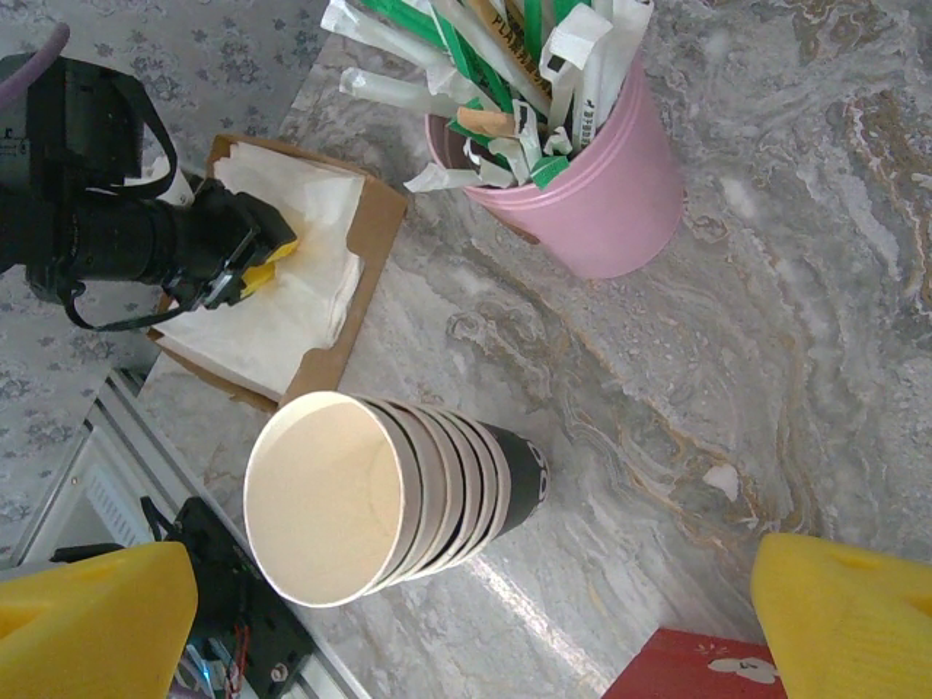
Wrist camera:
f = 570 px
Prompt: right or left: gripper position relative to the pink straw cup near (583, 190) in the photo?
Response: Left

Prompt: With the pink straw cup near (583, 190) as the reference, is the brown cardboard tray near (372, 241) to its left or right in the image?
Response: Left

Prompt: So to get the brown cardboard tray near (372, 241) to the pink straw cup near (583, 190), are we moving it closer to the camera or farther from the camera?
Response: Closer

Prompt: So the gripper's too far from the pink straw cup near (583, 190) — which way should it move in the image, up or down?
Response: Up

